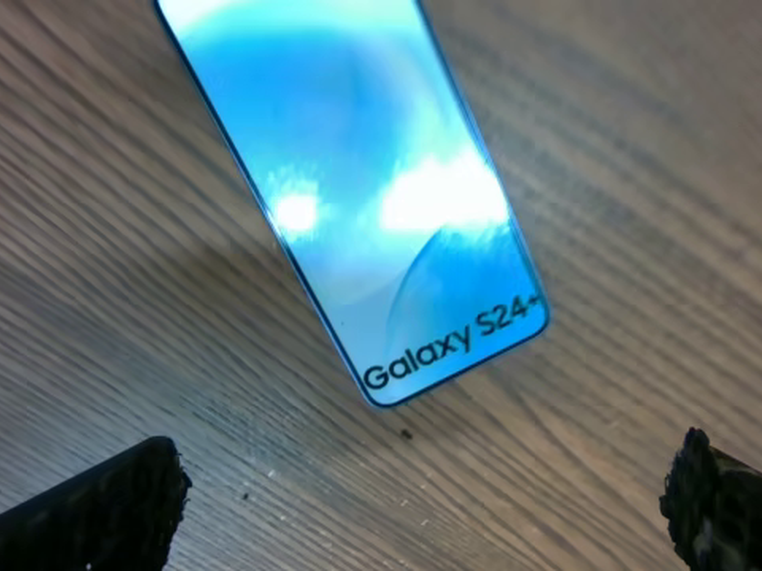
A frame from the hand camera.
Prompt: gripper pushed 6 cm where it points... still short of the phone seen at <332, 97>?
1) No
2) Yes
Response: 2) Yes

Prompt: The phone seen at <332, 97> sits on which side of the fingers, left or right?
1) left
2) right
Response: 1) left

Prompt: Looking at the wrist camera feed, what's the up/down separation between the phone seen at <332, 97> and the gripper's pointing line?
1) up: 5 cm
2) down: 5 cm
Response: 1) up: 5 cm

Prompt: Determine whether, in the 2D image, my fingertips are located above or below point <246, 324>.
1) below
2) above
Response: 1) below

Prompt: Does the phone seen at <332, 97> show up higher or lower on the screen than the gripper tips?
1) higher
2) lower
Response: 1) higher

